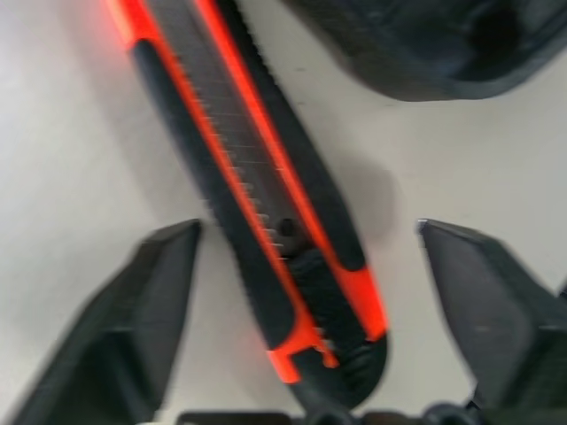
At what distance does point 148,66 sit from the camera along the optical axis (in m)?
0.09

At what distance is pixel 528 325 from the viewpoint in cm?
6.1

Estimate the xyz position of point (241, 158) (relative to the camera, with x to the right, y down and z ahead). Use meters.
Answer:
(-0.011, -0.014, 0.092)

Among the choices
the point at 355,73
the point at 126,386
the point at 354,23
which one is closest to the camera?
the point at 126,386

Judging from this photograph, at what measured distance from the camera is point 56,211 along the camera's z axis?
0.09 metres

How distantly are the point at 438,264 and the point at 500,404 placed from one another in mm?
35

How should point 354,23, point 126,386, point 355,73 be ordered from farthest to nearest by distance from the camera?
1. point 355,73
2. point 354,23
3. point 126,386

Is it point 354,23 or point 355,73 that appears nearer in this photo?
point 354,23

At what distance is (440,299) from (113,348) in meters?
0.08

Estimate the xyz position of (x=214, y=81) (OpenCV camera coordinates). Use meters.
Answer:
(-0.018, -0.034, 0.090)

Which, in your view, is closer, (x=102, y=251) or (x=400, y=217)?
(x=102, y=251)

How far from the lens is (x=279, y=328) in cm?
9.1

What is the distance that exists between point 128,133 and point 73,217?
1.05 inches

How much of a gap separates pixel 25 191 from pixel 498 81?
126mm

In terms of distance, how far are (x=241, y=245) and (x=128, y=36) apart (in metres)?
0.06

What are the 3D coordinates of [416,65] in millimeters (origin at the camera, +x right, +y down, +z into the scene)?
(35, -38, 91)

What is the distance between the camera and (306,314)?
9.2 cm

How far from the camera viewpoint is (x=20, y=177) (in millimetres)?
89

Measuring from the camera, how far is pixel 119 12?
0.08m

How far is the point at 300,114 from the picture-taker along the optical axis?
10.8 cm

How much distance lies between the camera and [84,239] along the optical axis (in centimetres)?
9.4

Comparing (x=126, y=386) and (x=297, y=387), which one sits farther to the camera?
(x=297, y=387)

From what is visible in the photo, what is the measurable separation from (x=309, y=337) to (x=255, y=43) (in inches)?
3.13
